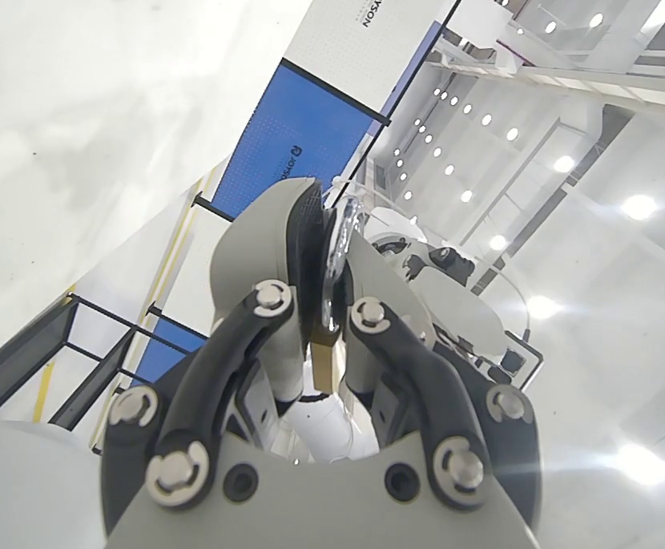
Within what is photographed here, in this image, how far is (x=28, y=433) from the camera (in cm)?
46.6

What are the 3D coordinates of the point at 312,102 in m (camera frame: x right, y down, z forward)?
(-0.166, -1.389, 2.964)

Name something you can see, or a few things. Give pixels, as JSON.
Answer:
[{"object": "silver shackle", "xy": [340, 244]}]

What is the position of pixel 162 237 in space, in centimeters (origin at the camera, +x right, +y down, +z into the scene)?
(-157.2, -33.6, 350.4)

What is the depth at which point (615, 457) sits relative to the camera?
701.9 centimetres

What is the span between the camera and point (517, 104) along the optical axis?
10.234 metres

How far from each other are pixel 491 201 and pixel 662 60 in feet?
15.657

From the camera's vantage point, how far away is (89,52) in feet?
0.595

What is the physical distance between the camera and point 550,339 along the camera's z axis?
8.481 meters

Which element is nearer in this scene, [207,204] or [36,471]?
[36,471]

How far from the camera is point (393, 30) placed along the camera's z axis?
2.599 m

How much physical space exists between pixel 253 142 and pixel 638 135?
849.9 cm

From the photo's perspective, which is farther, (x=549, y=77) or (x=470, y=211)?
(x=470, y=211)

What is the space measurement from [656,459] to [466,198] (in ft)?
23.221

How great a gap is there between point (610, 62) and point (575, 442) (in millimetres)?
8214

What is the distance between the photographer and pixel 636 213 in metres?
7.292

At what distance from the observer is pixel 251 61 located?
1.560ft

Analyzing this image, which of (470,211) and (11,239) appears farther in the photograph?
(470,211)
